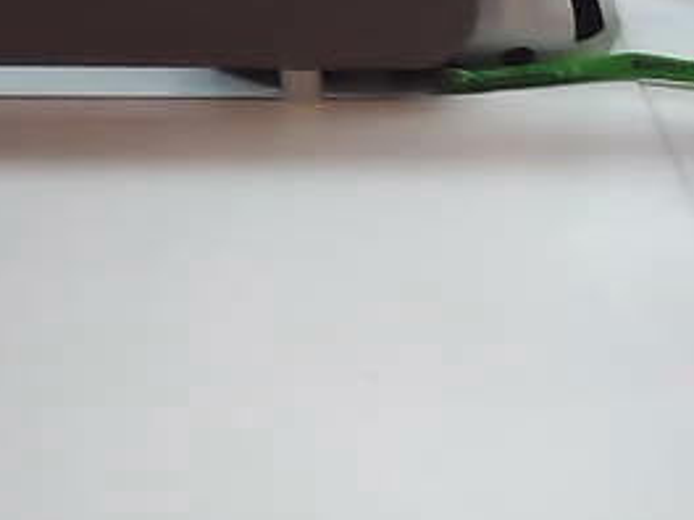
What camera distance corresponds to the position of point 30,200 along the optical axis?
583 mm

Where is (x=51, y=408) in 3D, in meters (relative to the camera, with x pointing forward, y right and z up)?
(0.417, -0.102, -0.052)

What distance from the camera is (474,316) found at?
46.6 centimetres

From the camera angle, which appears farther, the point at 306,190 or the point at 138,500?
the point at 306,190

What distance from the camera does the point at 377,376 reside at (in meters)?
0.427

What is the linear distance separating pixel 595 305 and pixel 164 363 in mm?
170

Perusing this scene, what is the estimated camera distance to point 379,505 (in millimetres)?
359

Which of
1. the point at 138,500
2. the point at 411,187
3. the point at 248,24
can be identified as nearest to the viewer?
the point at 138,500

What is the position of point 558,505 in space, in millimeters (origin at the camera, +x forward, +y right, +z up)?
(355, 64, -74)

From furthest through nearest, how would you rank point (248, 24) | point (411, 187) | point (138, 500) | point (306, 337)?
point (248, 24) > point (411, 187) > point (306, 337) > point (138, 500)

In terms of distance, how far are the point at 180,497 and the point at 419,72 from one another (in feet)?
1.337

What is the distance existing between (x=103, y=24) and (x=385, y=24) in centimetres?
15.4

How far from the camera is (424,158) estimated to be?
2.029 ft

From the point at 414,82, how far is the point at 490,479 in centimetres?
39.4

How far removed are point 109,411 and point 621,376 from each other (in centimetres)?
18.1

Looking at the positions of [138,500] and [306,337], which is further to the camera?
[306,337]

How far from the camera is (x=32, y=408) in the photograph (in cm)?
41.7

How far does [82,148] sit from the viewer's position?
0.643 metres

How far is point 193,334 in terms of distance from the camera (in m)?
0.460

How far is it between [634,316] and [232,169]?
0.237 m

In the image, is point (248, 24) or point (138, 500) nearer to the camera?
point (138, 500)

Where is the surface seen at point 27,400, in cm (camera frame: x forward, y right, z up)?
(42.3, -11.2, -4.9)

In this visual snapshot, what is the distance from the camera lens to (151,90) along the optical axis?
0.726 metres
